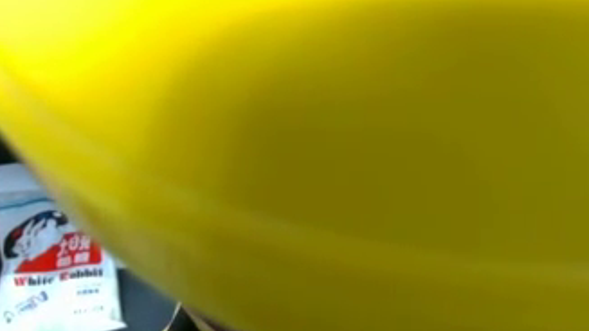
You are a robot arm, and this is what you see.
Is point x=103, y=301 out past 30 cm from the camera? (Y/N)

Y.

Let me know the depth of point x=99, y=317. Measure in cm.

62.0 cm.

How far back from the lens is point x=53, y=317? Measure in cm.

61.6 cm.

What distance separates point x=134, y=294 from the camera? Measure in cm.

65.0 cm.

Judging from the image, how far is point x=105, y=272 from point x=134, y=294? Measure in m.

0.039 m.

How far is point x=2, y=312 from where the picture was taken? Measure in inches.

24.4 in.

